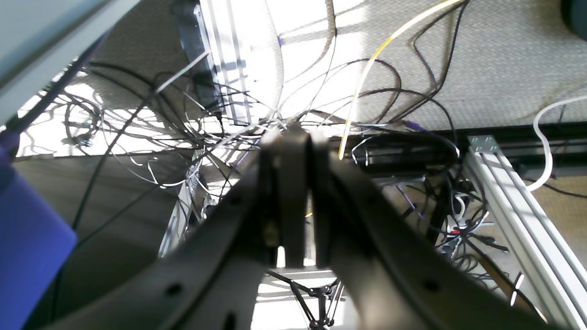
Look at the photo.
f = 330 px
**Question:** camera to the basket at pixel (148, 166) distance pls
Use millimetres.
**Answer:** Not found.

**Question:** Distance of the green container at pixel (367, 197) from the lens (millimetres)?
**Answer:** No green container in view.

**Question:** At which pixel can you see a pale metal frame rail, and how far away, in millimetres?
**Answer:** (513, 205), 597 millimeters

